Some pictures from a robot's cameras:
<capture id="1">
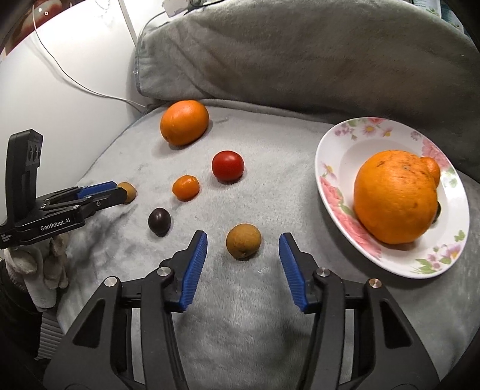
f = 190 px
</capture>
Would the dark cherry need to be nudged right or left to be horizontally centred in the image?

Right

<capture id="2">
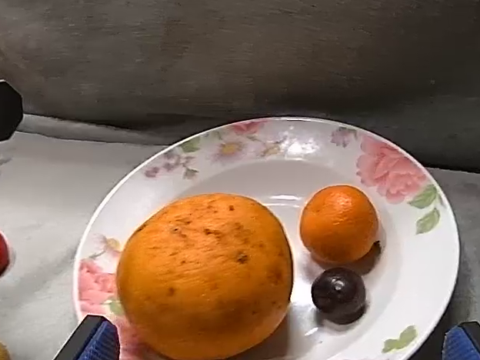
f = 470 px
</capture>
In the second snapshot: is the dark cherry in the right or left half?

Right

